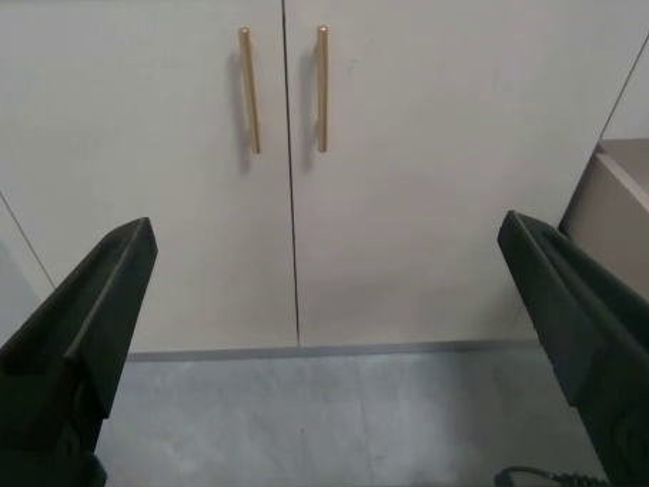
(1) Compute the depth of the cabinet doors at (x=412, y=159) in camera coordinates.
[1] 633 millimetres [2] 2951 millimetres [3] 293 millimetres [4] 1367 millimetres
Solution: [1]
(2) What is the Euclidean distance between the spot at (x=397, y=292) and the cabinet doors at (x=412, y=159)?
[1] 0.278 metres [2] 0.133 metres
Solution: [1]
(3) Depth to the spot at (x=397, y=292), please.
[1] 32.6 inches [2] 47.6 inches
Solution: [1]
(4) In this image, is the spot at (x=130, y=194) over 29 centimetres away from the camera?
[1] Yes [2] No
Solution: [1]
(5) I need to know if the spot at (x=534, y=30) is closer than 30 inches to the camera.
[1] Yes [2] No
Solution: [1]
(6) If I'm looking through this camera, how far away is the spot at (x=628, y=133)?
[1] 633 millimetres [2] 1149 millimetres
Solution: [1]
